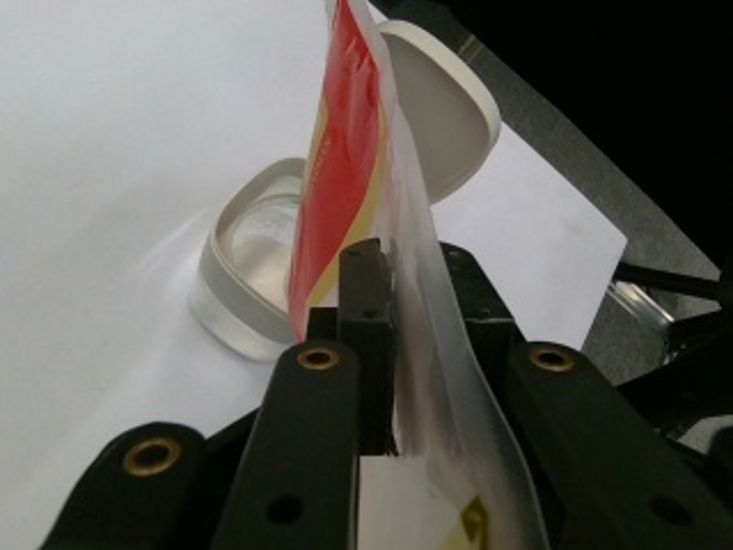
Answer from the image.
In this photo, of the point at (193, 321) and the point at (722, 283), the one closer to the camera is the point at (193, 321).
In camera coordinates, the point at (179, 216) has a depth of three hundred nine millimetres.
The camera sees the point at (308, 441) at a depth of fifty-nine millimetres.
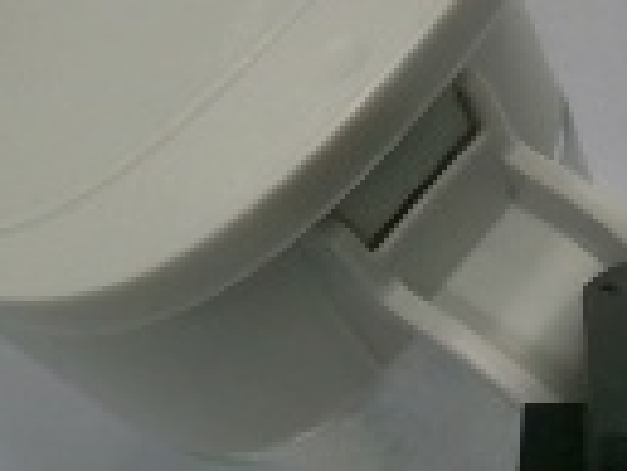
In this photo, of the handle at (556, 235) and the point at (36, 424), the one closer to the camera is the handle at (556, 235).
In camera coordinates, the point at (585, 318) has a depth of eighty-nine millimetres.
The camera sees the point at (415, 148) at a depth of one hundred one millimetres.
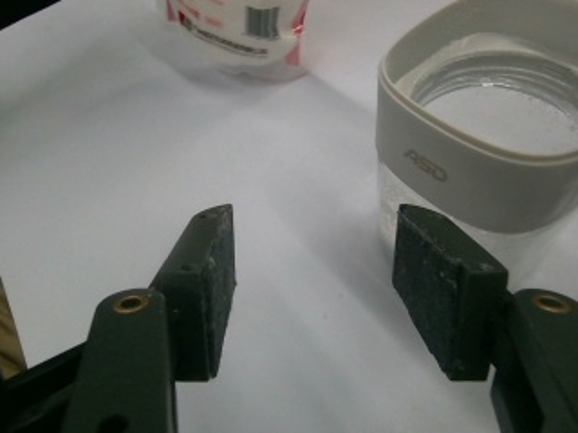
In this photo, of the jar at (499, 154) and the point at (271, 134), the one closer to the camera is the jar at (499, 154).
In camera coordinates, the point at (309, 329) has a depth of one hundred ninety-one millimetres.
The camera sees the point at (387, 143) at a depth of one hundred forty-three millimetres.
